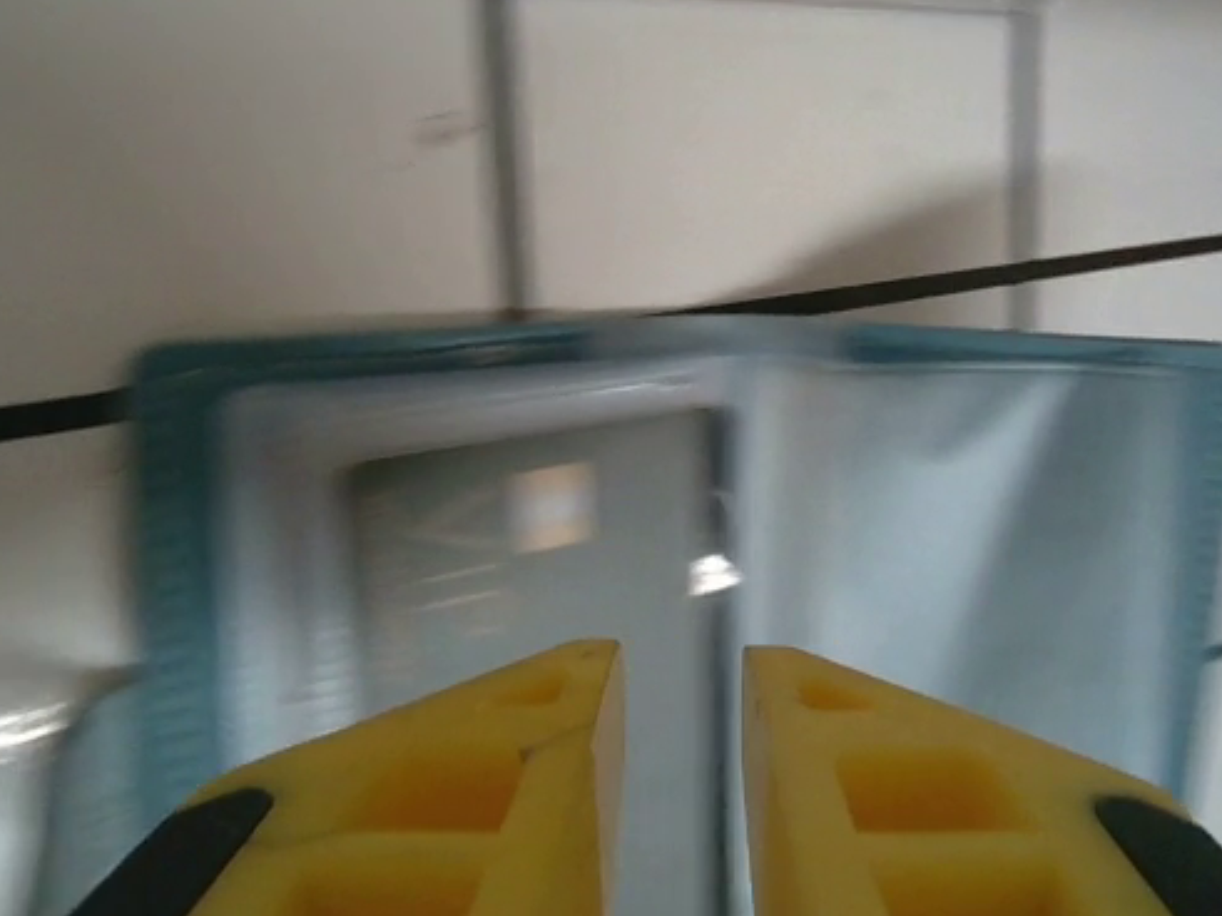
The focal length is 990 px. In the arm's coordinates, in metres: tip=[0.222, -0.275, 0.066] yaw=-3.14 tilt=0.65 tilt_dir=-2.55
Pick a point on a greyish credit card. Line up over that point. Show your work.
Greyish credit card: at (531, 551)
Going straight down, the gripper lands at: (492, 544)
Error right in the image ≈ 0.006 m
Error up in the image ≈ -0.002 m
Image right, in the arm's axes = (cos(yaw), sin(yaw)) = (cos(-3.14), sin(-3.14)) = (-1.000, -0.002)
Image up, in the arm's axes = (-sin(yaw), cos(yaw)) = (0.002, -1.000)
Move = error right × image right + error up × image up = 0.006 × (-1.000, -0.002) + (-0.002) × (0.002, -1.000) = (-0.006, 0.002) m
New position = tip + move = (0.222, -0.275) + (-0.006, 0.002) = (0.216, -0.273) m
Length of the move = √((-0.006)² + 0.002²) = 0.006 m
Lined up before the move (within 0.02 m)? 0.006 < 0.02, so yes
